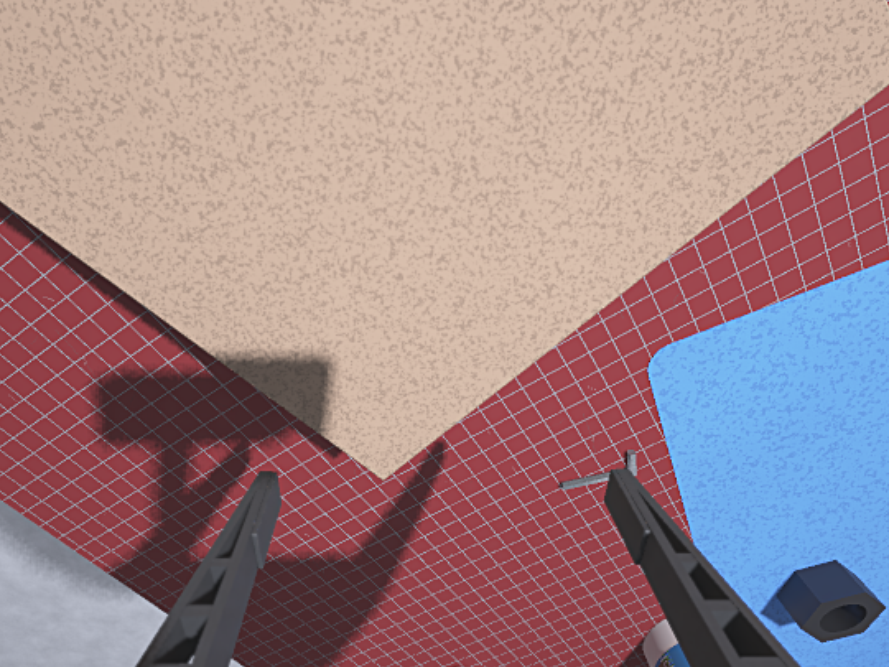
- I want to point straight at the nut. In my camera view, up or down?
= down
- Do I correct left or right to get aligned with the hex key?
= right
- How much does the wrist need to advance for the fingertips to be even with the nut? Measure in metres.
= 0.084
